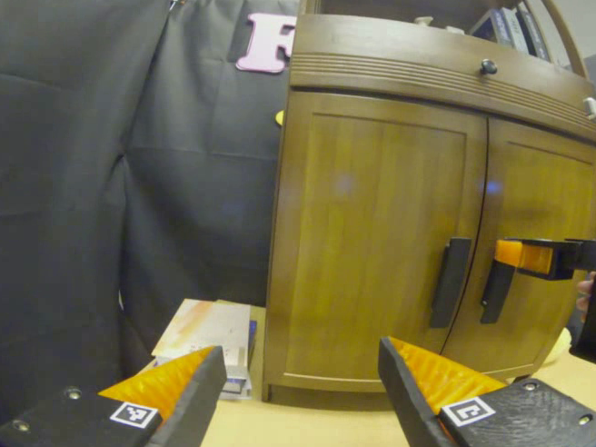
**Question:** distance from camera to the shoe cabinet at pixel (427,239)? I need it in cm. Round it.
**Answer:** 40 centimeters.

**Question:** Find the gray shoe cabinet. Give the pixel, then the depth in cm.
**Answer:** This photo doesn't show any gray shoe cabinet.

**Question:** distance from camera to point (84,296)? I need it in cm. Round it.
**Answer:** 67 centimeters.

